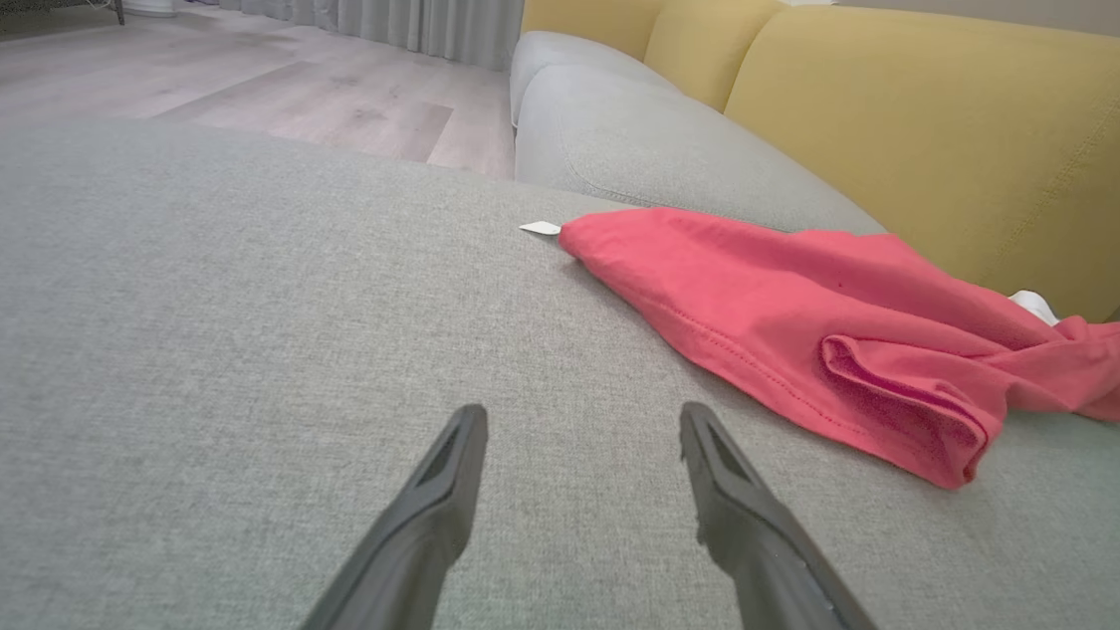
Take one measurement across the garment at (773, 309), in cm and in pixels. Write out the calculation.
Real span ≈ 28.8 cm
Edge pixels: (560, 233), (1058, 411)
Apparent span = √((1058 − 560)² + (411 − 233)²) = 529 px
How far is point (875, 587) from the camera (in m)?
0.17
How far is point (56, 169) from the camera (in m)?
0.24
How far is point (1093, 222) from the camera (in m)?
0.61
